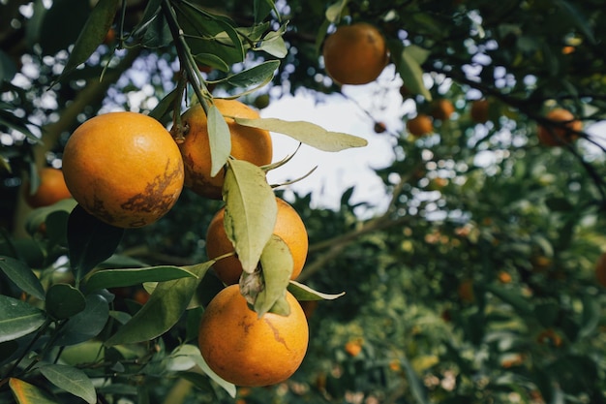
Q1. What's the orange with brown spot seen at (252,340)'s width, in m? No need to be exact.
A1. 0.07

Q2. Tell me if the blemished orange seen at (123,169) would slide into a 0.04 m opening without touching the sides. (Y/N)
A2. N

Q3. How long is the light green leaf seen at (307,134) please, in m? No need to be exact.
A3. 0.08

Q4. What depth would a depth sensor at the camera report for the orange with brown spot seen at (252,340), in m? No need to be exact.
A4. 0.47

